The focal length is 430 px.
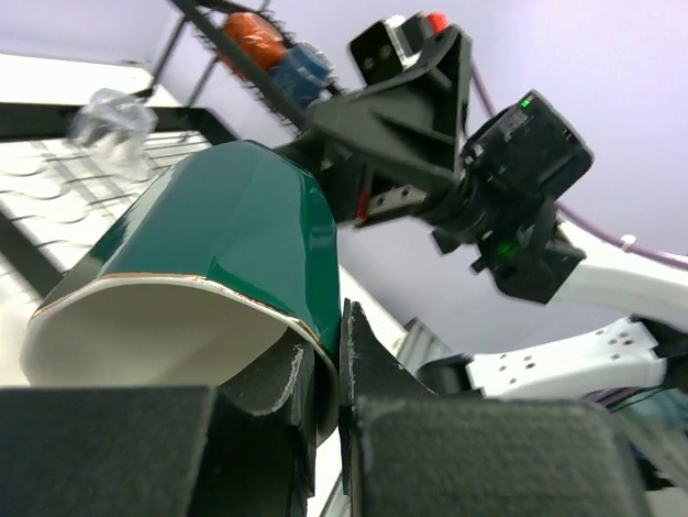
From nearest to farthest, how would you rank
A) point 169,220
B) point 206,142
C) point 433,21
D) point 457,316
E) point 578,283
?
1. point 169,220
2. point 433,21
3. point 578,283
4. point 206,142
5. point 457,316

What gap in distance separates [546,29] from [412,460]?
2.375ft

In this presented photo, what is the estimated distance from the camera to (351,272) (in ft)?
2.766

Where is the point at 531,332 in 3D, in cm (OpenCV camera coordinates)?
(33.6, 13.3, 75.5)

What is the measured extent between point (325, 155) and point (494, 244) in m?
0.149

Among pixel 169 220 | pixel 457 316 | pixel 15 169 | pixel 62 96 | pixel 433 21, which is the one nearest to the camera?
pixel 169 220

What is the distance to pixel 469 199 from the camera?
307 mm

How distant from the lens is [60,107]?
48.7 centimetres

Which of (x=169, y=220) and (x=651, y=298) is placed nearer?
(x=169, y=220)

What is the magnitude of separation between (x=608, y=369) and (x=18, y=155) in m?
0.668

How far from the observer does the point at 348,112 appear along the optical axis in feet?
0.646

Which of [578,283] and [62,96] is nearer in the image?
[578,283]

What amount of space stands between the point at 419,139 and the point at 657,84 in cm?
55.8

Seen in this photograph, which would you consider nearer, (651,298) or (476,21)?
(651,298)

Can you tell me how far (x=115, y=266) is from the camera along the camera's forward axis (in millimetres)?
104

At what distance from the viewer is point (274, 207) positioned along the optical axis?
14.3 centimetres

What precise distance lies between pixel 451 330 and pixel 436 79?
643 millimetres

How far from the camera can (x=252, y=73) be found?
44.4 centimetres

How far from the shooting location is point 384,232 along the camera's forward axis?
0.796 metres

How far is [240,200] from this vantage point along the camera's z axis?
0.439 feet

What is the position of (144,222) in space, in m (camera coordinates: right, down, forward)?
(-0.055, -0.010, 0.119)

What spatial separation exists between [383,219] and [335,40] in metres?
0.566

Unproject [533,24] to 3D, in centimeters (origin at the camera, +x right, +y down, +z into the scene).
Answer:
(27.3, -33.7, 60.6)
